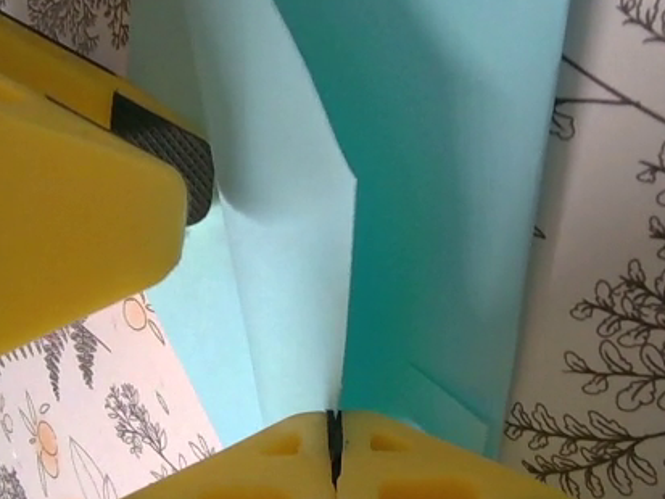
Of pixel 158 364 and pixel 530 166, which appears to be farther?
pixel 158 364

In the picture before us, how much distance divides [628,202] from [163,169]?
0.060 meters

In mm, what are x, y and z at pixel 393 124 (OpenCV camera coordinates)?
(9, -19, 95)

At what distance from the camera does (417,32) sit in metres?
0.090

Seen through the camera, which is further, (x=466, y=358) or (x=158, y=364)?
(x=158, y=364)

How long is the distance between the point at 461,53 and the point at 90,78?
6.8cm

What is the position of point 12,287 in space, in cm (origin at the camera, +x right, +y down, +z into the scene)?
(-3.5, 0.4, 6.9)

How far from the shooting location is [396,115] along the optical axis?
0.094 meters

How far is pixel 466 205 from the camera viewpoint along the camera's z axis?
0.298ft

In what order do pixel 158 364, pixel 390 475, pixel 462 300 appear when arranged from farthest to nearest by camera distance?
pixel 158 364, pixel 462 300, pixel 390 475

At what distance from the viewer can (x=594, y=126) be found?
0.261 ft

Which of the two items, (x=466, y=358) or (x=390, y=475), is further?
(x=466, y=358)

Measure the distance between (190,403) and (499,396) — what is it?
0.074m

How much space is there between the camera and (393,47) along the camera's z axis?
92mm

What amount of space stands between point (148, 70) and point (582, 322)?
0.097m

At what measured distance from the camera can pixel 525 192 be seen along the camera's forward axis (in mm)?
86

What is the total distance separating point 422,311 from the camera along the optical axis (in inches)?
3.91

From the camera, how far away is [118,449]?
164 mm

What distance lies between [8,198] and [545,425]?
0.076 meters

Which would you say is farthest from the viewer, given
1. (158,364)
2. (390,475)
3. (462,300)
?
(158,364)

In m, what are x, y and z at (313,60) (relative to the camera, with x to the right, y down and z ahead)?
(-0.003, -0.031, 0.102)

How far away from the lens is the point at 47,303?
0.073m
